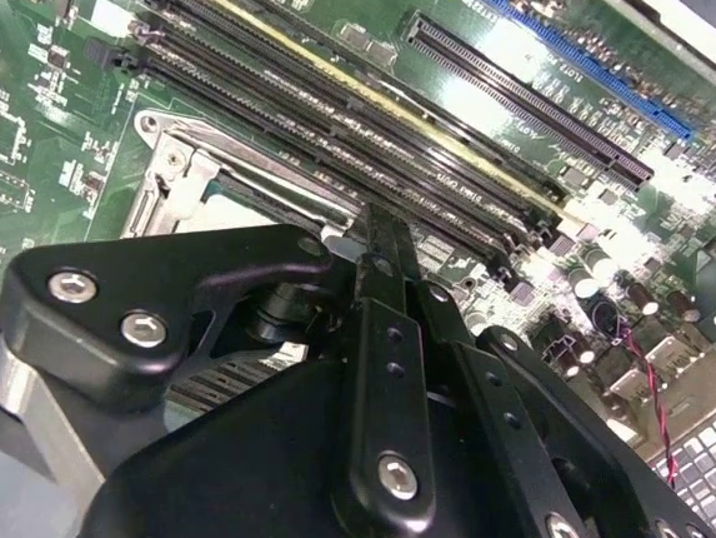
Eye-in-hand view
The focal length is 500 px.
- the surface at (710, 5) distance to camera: 8 centimeters.
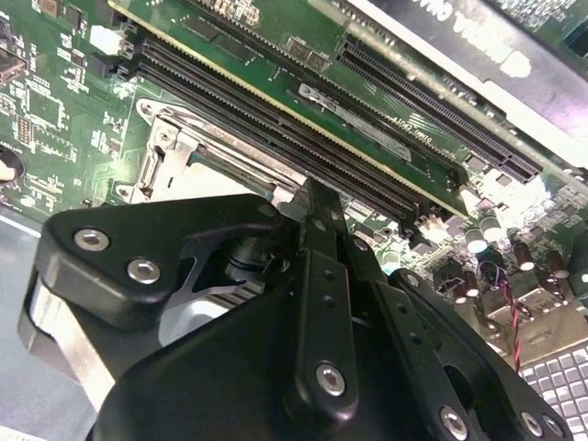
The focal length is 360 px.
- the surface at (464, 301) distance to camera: 20 centimeters.
